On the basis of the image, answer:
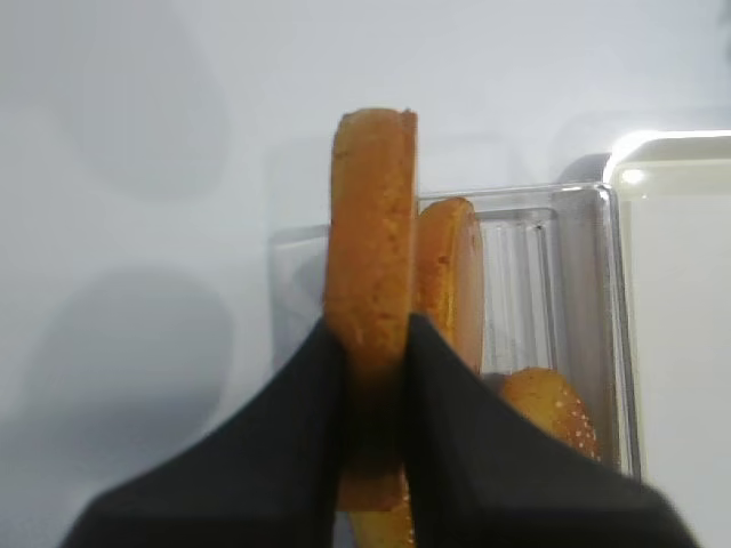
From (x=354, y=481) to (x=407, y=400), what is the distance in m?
0.02

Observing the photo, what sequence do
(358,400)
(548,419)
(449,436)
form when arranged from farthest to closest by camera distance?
1. (548,419)
2. (358,400)
3. (449,436)

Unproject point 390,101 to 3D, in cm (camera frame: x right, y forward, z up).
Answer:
(1.3, 30.2, 7.9)

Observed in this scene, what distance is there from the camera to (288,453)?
0.07m

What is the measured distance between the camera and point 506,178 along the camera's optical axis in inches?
12.03

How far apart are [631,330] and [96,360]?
0.930 ft

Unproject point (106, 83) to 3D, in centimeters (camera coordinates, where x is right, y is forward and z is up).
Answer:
(-13.5, 29.2, 8.5)

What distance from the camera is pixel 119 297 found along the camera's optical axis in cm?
29.1

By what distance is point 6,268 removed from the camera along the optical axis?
28.7 centimetres

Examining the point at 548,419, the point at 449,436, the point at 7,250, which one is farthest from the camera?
the point at 7,250

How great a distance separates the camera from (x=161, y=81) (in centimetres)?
29.4

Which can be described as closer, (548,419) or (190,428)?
(548,419)

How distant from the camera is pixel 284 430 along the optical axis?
0.239 feet

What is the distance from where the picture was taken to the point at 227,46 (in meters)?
0.30

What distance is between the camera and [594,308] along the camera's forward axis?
307 millimetres

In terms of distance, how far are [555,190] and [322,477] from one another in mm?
267

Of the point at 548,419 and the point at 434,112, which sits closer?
the point at 548,419

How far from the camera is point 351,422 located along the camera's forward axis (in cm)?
10.8

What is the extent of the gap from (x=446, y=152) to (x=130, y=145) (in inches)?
6.53

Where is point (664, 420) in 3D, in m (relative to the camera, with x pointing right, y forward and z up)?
(0.162, 0.307, -0.094)

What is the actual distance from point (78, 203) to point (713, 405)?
356 mm

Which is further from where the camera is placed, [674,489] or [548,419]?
[674,489]

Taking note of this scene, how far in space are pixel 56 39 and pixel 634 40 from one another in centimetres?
30.8
